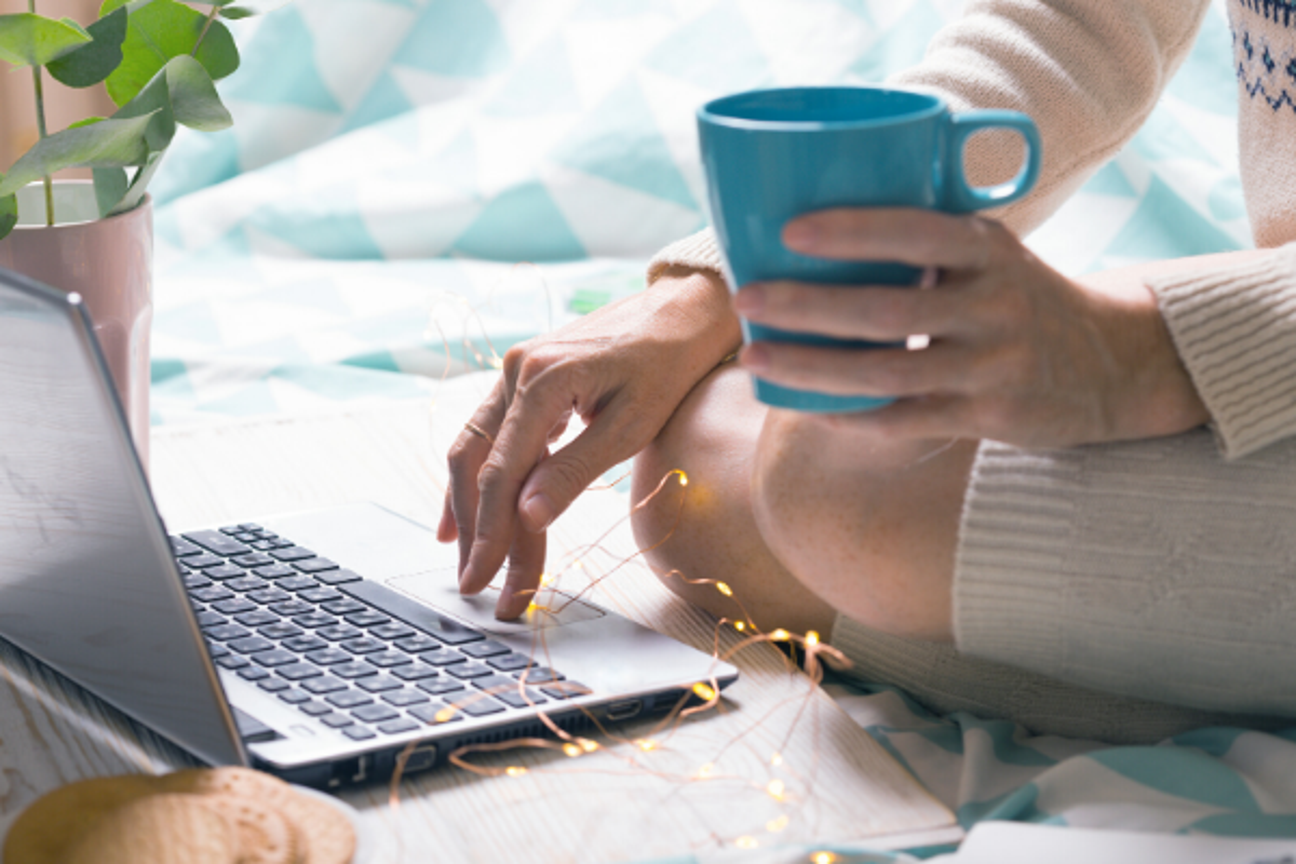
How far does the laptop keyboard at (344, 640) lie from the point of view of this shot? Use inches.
It's about 29.6 inches away.
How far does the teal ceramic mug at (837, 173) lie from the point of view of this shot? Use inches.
It's about 23.6 inches away.
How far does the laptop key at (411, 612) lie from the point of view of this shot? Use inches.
It's about 30.6 inches away.
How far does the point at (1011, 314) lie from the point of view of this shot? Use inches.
It's about 24.4 inches away.
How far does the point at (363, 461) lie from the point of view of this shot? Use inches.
It's about 41.4 inches away.
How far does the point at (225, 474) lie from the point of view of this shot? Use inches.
It's about 40.3 inches away.
